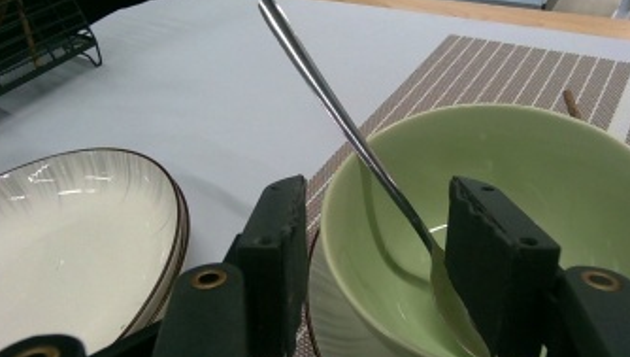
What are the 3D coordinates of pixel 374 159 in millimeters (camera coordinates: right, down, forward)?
(26, -8, 174)

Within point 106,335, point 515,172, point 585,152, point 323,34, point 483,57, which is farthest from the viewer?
point 323,34

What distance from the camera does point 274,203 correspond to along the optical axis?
0.296 ft

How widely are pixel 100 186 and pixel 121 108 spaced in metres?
0.141

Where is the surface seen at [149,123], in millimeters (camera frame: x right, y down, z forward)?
(-143, -47, 367)

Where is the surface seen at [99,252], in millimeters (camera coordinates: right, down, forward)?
(-128, 44, 251)

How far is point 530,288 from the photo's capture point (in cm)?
6.9

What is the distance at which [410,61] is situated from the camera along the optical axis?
14.14 inches

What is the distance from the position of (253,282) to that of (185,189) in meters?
0.234

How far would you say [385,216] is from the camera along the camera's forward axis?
19.2 cm

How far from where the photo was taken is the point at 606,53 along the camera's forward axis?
0.313 metres

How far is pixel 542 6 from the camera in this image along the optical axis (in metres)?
1.563

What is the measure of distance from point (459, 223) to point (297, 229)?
3.8cm

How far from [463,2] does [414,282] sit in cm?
39.3

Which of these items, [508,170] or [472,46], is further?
[472,46]

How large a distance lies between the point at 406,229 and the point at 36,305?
0.674 ft

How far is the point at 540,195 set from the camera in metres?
0.180

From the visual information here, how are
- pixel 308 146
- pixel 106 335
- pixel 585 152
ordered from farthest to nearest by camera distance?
1. pixel 308 146
2. pixel 106 335
3. pixel 585 152

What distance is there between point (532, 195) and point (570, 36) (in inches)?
9.33

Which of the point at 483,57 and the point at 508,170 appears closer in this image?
the point at 508,170

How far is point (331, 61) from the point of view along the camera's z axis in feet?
1.264

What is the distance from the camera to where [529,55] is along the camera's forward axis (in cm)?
33.0

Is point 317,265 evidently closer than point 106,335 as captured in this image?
Yes
